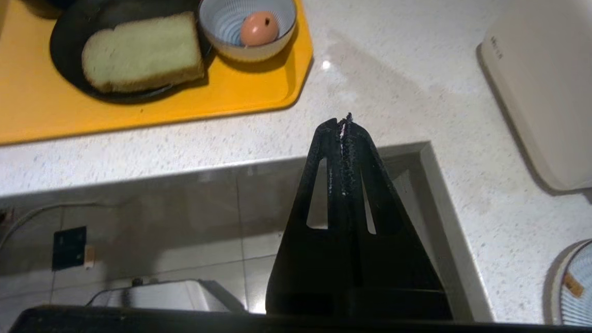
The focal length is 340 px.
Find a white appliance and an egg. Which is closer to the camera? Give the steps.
White appliance: at (565, 75), depth ≈ 33.4 cm
Egg: at (258, 28), depth ≈ 40.7 cm
Compare the depths: 33.4 < 40.7
Answer: white appliance
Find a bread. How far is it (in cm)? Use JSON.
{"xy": [143, 52], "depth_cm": 39.8}
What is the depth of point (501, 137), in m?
0.42
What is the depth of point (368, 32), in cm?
48.2
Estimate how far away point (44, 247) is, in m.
1.10
